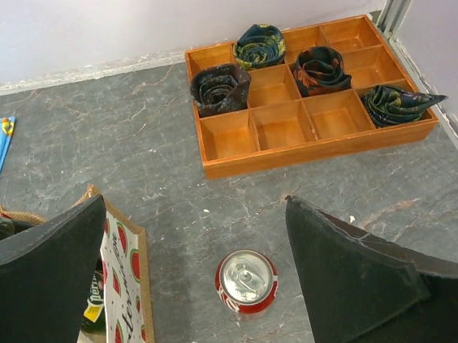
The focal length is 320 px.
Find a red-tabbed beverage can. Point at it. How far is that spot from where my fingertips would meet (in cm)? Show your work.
Where the fingertips would meet: at (194, 206), depth ≈ 14.9 cm
Red-tabbed beverage can: at (245, 280), depth ≈ 31.4 cm
Forward = object depth − fingertip depth = 31.4 − 14.9 = 16.5 cm
Right of the fingertips ≈ 4.9 cm
Down from the fingertips ≈ 9.3 cm
Total distance = √(forward² + right² + down²) = √(16.5² + 4.9² + 9.3²) = 19.6 cm
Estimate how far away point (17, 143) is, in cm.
60.5
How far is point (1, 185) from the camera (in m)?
0.560
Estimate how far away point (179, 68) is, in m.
0.646
